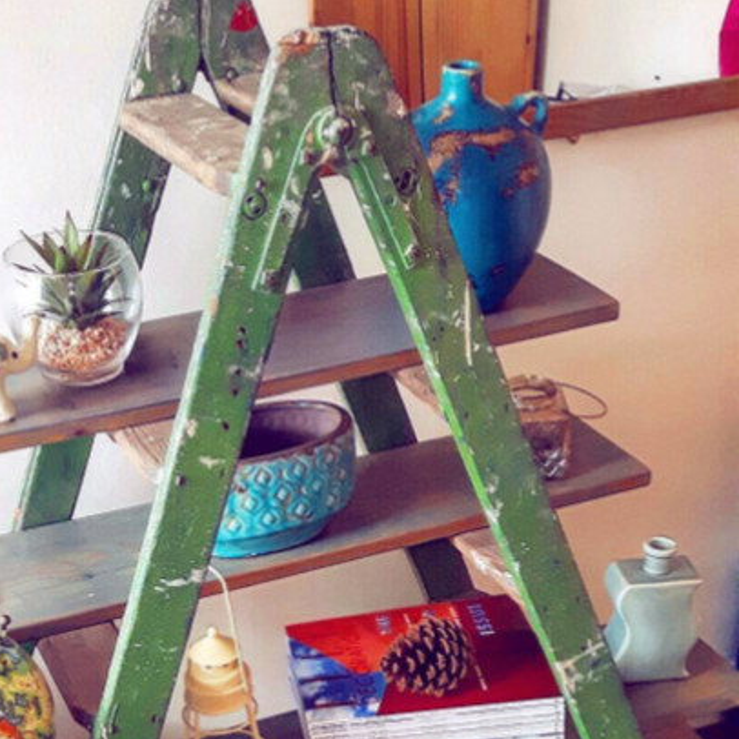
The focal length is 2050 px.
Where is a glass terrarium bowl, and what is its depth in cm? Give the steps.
Location: (77, 308)
Edges: (26, 241), (121, 370)
Size in the image = √((121 − 26)² + (370 − 241)²) = 160 px
True size ≈ 13.2 cm
Distance from the camera = focal length × true size / size in the image = 2050 × 13.2 / 160 = 169.1 cm
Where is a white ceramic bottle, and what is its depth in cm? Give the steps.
Location: (652, 612)
Edges: (647, 681), (658, 537)
Size in the image = √((658 − 647)² + (681 − 537)²) = 144 px
True size ≈ 14.3 cm
Distance from the camera = focal length × true size / size in the image = 2050 × 14.3 / 144 = 203.6 cm
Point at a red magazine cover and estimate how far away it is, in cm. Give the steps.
Location: (370, 636)
Edges: (293, 668), (541, 654)
Size in the image = √((541 − 293)² + (668 − 654)²) = 248 px
True size ≈ 23.6 cm
Distance from the camera = focal length × true size / size in the image = 2050 × 23.6 / 248 = 195.1 cm
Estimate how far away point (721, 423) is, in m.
2.357
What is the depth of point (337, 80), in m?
1.556
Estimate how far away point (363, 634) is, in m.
1.988
